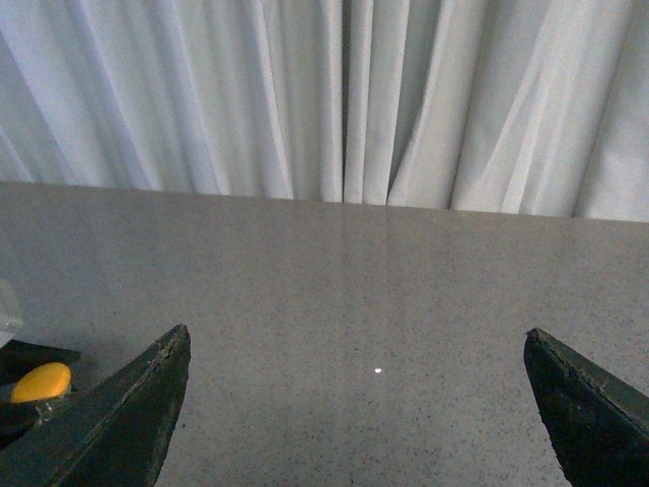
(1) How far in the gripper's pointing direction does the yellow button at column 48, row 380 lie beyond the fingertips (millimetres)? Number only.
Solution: 128
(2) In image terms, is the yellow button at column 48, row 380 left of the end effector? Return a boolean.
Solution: true
